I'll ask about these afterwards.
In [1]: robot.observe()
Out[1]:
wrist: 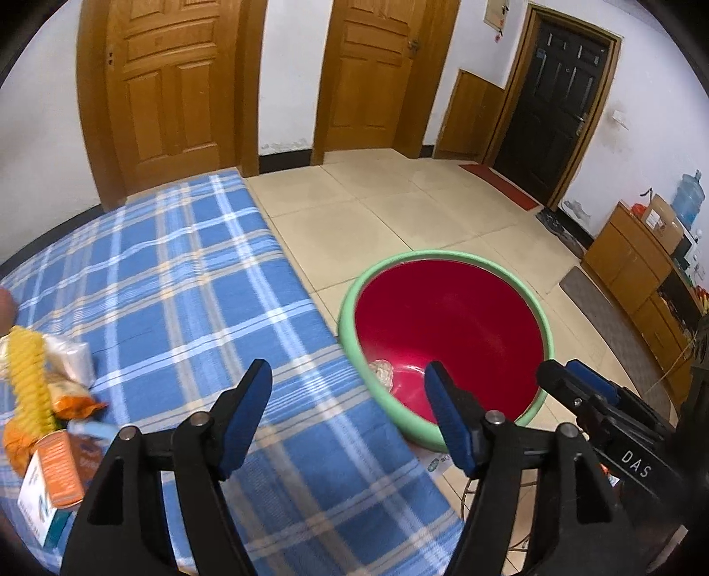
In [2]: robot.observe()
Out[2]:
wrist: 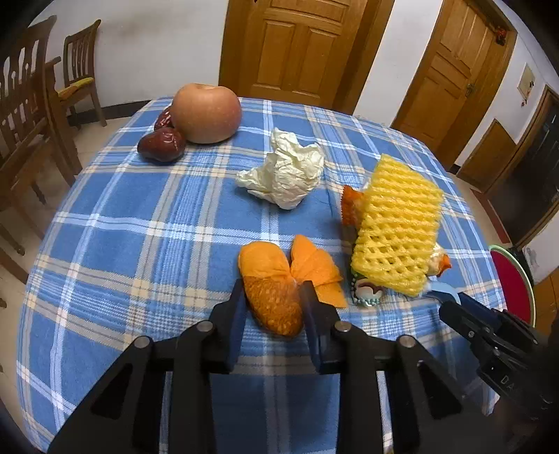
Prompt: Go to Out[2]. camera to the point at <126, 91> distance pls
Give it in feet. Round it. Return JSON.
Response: {"result_ft": 3}

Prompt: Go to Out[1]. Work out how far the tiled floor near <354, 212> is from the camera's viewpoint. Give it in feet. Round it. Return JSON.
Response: {"result_ft": 4}

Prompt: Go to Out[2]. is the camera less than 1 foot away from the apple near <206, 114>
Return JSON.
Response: {"result": true}

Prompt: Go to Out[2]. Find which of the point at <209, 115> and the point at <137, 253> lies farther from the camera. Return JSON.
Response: {"result": "point at <209, 115>"}

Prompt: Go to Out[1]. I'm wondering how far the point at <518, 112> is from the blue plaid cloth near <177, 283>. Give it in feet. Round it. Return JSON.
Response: {"result_ft": 10}

